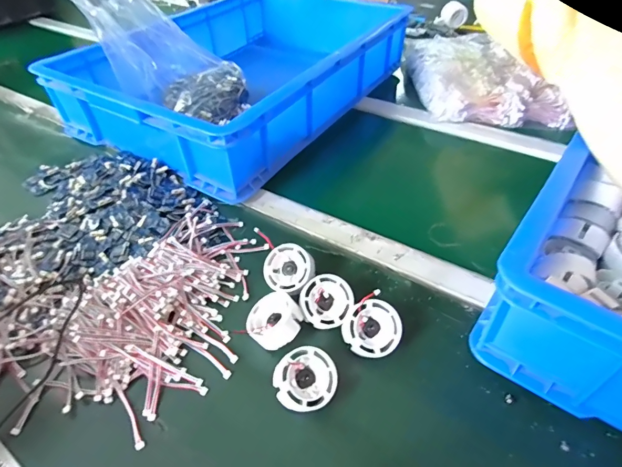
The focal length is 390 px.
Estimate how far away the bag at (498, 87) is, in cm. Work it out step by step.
Edge pixels: (406, 71), (557, 88)
Real size ≈ 30.4 cm
Apparent size = sqrt((557 - 406)^2 + (88 - 71)^2) = 152 px
Depth = focal length * real size / apparent size = 390 * 30.4 / 152 = 78.0 cm
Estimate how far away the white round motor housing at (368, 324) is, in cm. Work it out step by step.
Edge pixels: (340, 328), (403, 328)
Real size ≈ 6.2 cm
Apparent size = 403 - 340 = 63 px
Depth = focal length * real size / apparent size = 390 * 6.2 / 63 = 38.4 cm
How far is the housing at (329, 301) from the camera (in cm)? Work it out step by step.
Edge pixels: (326, 273), (326, 329)
Real size ≈ 5.9 cm
Apparent size = 329 - 273 = 56 px
Depth = focal length * real size / apparent size = 390 * 5.9 / 56 = 41.1 cm
